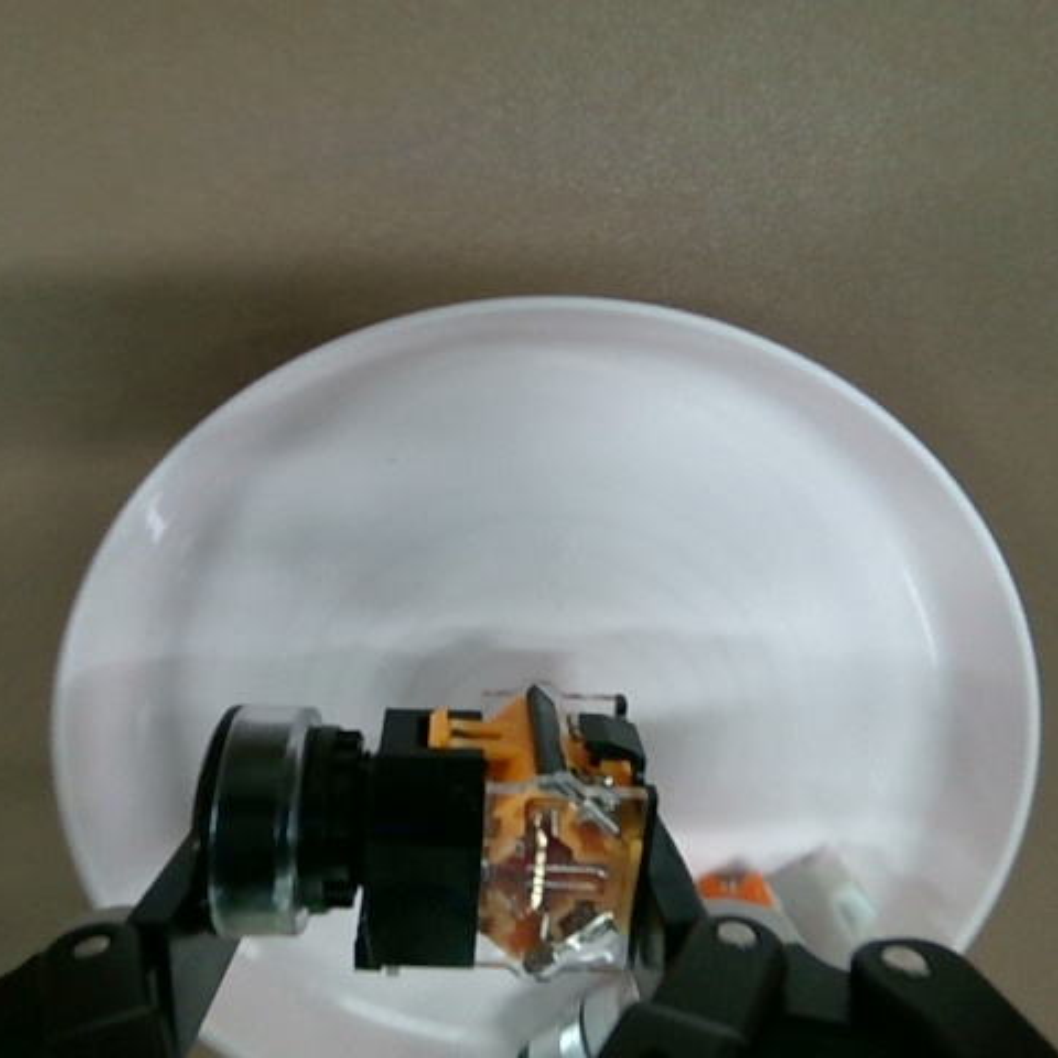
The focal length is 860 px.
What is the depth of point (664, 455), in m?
0.146
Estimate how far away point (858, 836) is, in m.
0.169
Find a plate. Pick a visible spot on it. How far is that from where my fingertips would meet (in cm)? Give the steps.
Where the fingertips would meet: at (429, 843), depth ≈ 16.4 cm
Plate: at (576, 494), depth ≈ 14.9 cm
Forward = object depth − fingertip depth = 14.9 − 16.4 = -1.5 cm
Right of the fingertips ≈ 2.7 cm
Down from the fingertips ≈ -6.6 cm
Distance = √(forward² + right² + down²) = √((-1.5)² + 2.7² + (-6.6)²) = 7.3 cm
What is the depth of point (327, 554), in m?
0.153
